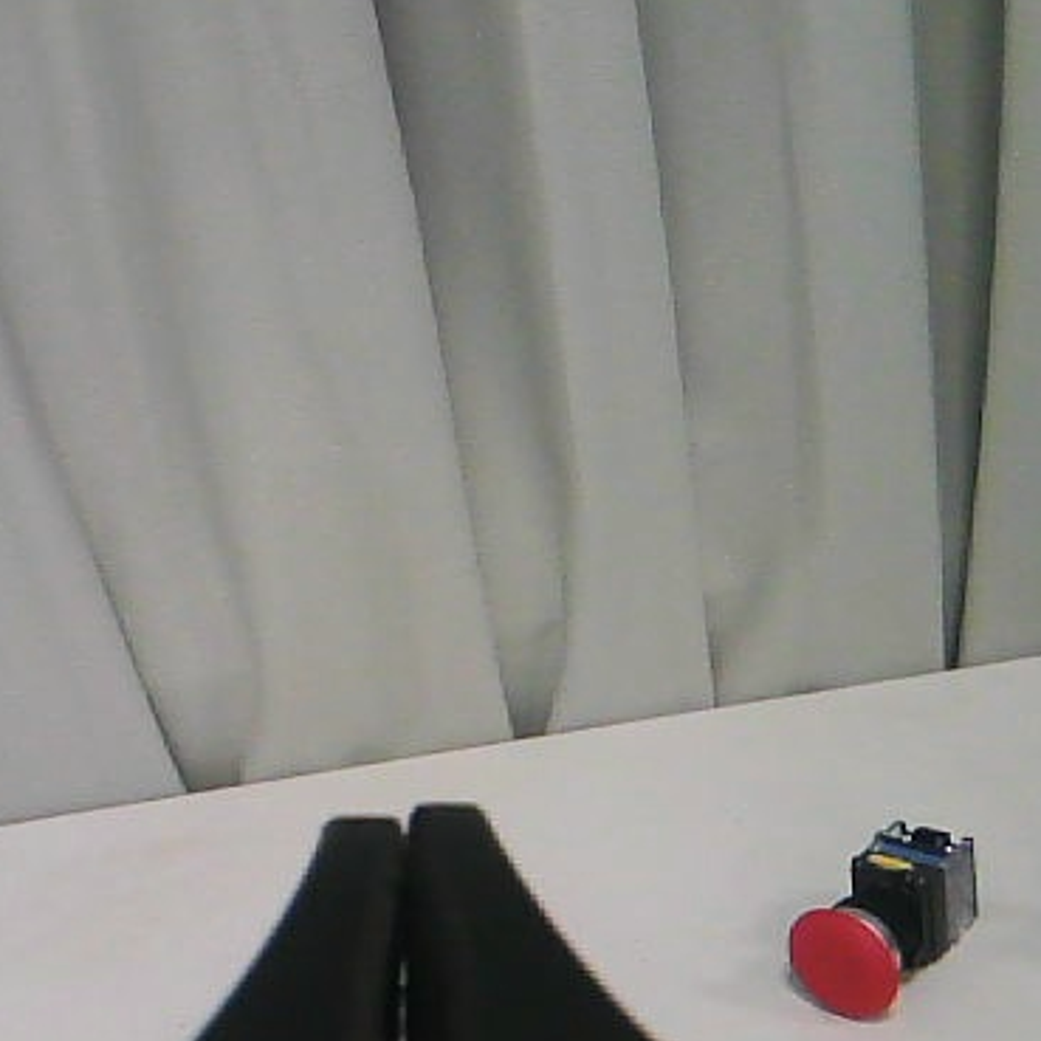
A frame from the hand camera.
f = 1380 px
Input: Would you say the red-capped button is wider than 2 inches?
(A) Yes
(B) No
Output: (B)
